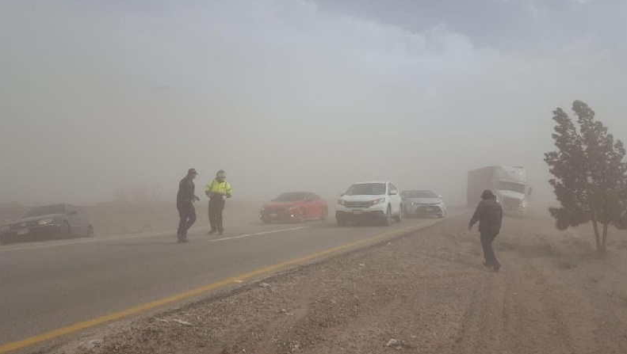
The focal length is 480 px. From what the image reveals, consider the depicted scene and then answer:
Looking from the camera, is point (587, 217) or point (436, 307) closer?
point (436, 307)

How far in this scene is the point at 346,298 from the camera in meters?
5.82

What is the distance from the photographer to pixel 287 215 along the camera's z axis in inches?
839

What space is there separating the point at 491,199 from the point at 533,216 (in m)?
24.7

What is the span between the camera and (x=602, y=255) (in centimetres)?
1199

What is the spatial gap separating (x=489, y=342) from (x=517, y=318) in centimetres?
108

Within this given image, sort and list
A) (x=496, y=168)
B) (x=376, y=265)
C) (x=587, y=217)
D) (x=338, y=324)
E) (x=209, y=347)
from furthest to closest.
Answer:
1. (x=496, y=168)
2. (x=587, y=217)
3. (x=376, y=265)
4. (x=338, y=324)
5. (x=209, y=347)

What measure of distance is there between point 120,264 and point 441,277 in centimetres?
570

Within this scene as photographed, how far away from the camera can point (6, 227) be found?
50.1ft

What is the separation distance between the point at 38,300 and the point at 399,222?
16477mm

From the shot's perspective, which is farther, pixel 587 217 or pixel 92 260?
pixel 587 217

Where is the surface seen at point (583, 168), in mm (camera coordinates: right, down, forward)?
(6779, -218, 11963)

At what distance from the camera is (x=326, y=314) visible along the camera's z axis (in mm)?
5071

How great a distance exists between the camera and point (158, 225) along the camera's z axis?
1075 inches

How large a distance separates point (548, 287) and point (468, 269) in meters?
1.62

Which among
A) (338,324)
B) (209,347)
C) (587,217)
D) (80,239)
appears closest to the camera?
(209,347)

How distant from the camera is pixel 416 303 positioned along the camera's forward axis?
19.0 ft

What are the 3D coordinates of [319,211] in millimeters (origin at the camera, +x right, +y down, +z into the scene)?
(278, 1717, 23923)

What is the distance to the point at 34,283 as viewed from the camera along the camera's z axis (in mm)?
6973

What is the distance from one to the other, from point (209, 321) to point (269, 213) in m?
16.8

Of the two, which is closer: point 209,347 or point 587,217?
point 209,347

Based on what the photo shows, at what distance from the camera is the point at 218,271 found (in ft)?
26.1

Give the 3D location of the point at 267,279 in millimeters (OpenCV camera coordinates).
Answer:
(-670, 1491, 6935)
